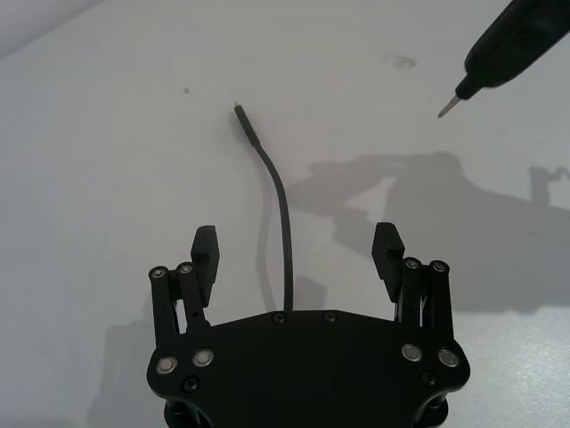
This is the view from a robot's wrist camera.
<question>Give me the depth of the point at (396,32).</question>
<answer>approximately 342mm</answer>
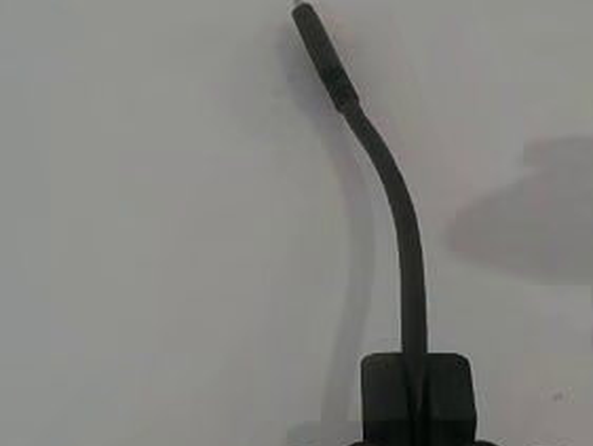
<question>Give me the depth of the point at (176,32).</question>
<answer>approximately 261mm</answer>
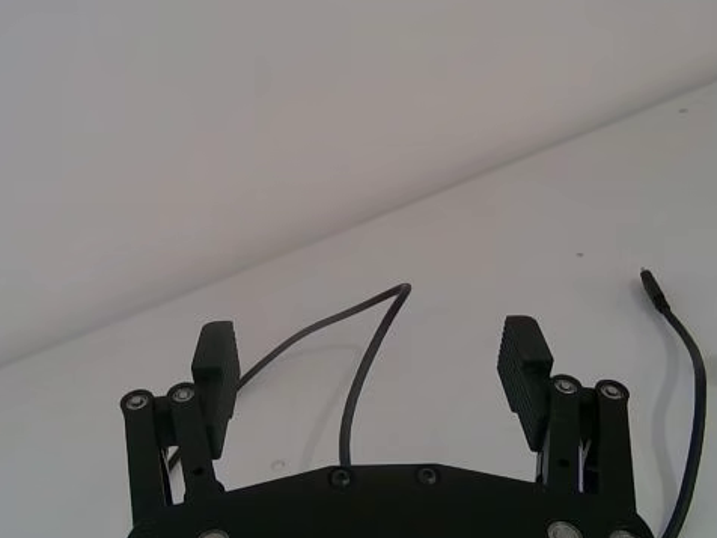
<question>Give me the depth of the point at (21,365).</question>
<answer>approximately 483mm</answer>
